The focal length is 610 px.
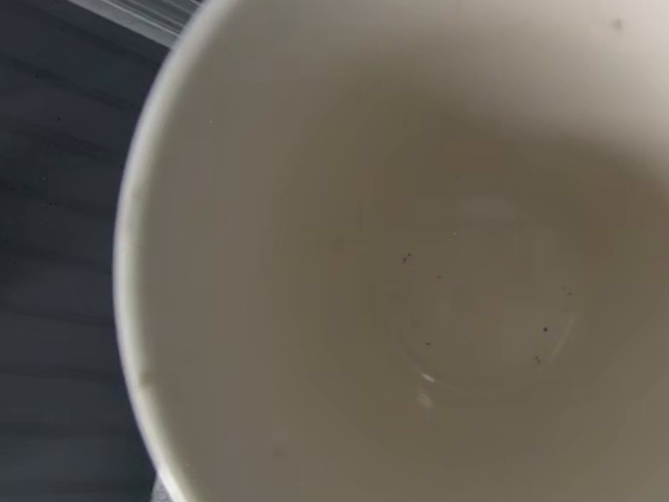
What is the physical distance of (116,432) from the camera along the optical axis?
78.6cm

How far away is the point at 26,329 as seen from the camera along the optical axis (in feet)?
2.446

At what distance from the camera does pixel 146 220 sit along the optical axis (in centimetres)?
6.8

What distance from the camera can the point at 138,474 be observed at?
2.609 feet

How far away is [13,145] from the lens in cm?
74.4

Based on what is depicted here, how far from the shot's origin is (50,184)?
76.0 centimetres

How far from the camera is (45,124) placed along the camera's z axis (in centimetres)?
76.0

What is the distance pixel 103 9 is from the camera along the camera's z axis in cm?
78.7

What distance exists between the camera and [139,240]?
6.8 cm
